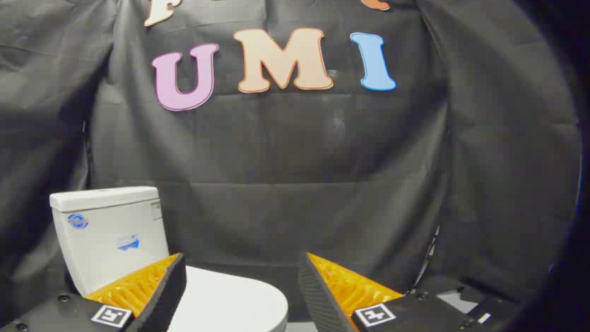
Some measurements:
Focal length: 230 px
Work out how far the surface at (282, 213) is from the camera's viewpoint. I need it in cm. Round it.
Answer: ~82 cm
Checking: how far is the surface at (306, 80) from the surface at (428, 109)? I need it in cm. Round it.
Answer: ~55 cm
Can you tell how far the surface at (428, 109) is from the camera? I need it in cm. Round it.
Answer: ~86 cm
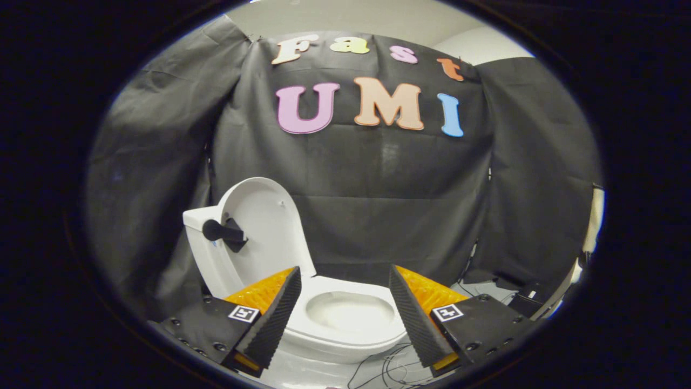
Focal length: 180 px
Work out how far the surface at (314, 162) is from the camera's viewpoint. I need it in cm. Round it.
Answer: ~75 cm
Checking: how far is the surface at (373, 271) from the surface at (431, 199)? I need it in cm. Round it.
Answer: ~51 cm
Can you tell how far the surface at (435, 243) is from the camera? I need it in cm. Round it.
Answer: ~85 cm
